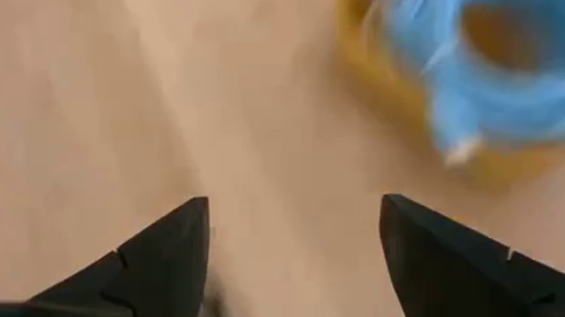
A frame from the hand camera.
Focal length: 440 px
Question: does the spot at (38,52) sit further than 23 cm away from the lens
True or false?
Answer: true

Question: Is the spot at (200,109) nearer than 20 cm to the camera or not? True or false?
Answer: false

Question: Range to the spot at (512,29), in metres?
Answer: I'd say 0.350 m.

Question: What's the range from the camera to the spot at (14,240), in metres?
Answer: It's 0.272 m away.

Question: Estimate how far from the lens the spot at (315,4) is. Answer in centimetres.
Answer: The camera is 39.8 cm from the spot at (315,4).

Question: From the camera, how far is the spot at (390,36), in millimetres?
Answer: About 316 mm from the camera.

